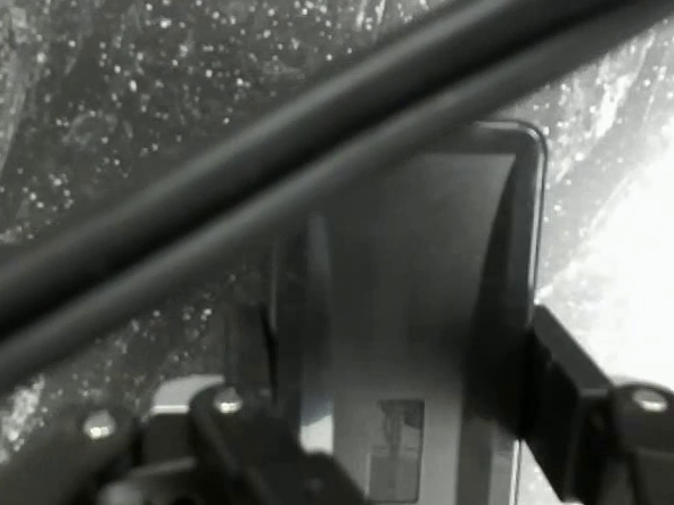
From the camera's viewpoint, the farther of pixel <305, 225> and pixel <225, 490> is pixel <305, 225>.
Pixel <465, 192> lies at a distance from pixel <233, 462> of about 73 millimeters.
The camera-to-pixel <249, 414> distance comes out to 119 millimeters.
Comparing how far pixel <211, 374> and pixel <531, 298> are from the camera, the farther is pixel <211, 374>.
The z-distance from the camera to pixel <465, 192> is 155 millimeters.
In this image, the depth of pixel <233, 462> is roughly 103 millimeters.
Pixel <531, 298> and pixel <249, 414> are 64 millimeters apart.
